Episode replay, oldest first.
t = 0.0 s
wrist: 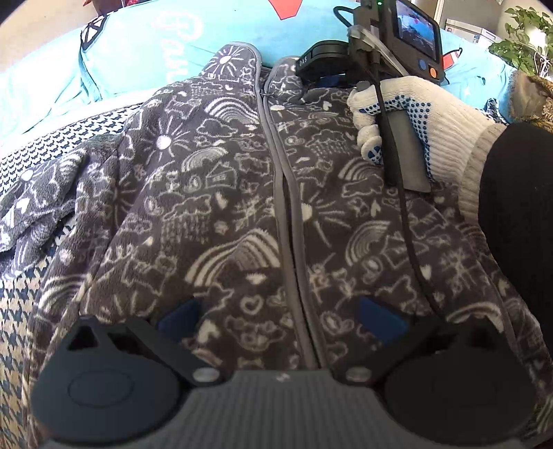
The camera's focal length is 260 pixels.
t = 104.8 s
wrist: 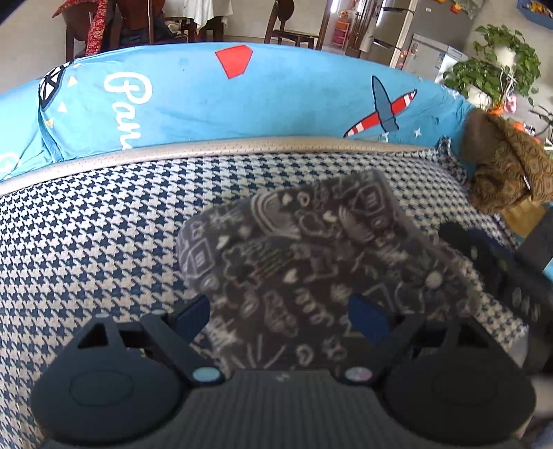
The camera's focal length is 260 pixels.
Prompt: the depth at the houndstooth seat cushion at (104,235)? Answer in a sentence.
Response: It's 26.6 centimeters away.

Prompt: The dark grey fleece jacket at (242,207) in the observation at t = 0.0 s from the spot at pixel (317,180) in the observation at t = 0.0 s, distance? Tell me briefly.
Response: 6.4 centimeters

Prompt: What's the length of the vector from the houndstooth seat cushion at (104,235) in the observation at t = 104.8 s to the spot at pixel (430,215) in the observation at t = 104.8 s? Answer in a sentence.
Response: That's roughly 48.6 centimeters.

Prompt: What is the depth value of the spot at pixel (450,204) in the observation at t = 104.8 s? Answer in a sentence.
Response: The spot at pixel (450,204) in the observation at t = 104.8 s sits about 41.4 centimeters away.

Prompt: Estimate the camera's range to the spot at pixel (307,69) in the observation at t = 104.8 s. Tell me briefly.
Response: About 37.2 centimeters.

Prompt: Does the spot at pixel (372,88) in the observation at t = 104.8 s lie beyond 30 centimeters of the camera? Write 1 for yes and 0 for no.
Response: 1

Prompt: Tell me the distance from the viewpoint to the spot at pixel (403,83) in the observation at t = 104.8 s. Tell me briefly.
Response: Somewhere near 42.6 centimeters.

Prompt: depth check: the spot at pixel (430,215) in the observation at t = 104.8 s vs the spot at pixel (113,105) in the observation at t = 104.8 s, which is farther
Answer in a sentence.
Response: The farther one is the spot at pixel (430,215) in the observation at t = 104.8 s.

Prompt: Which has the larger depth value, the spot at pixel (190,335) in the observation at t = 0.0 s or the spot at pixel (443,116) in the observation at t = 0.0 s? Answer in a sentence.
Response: The spot at pixel (443,116) in the observation at t = 0.0 s, it's more distant.

